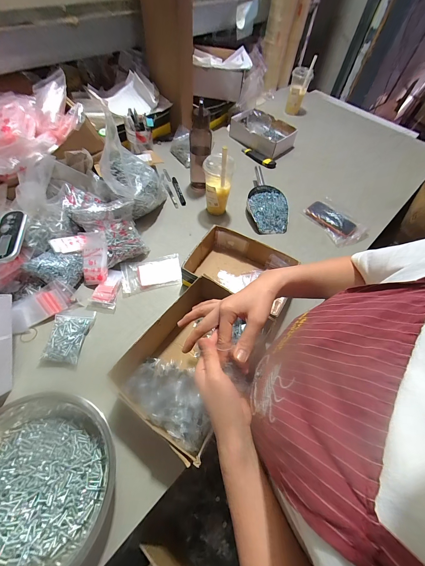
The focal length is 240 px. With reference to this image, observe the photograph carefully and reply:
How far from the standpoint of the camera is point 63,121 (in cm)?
60.6

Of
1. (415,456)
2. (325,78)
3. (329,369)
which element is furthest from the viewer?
(325,78)

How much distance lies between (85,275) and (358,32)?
2539 mm

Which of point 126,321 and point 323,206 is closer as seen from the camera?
point 126,321

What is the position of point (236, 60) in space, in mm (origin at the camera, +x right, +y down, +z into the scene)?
(99, -902, 953)

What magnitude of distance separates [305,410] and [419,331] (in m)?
0.124

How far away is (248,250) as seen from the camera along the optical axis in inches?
25.65

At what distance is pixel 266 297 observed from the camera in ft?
1.137

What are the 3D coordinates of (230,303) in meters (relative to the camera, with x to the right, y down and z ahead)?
(0.026, 0.030, 0.348)

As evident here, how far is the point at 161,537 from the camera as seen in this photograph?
1.754 ft

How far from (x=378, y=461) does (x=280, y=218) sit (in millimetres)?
664

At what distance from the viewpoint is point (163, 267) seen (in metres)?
0.631

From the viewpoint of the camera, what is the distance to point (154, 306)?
0.576 metres

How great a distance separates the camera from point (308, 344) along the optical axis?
0.277 m

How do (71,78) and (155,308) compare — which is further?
(71,78)

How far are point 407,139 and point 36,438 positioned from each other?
5.458ft

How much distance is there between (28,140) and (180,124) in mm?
585

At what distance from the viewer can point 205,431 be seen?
0.377 meters

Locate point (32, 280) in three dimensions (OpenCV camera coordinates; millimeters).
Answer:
(-418, -6, 546)

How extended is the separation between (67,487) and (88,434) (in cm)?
7.4

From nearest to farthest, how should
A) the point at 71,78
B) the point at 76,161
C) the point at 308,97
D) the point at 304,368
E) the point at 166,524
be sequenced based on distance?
1. the point at 304,368
2. the point at 166,524
3. the point at 76,161
4. the point at 71,78
5. the point at 308,97

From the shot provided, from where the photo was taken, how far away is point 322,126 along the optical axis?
3.650 ft

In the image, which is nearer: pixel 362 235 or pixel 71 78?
pixel 362 235
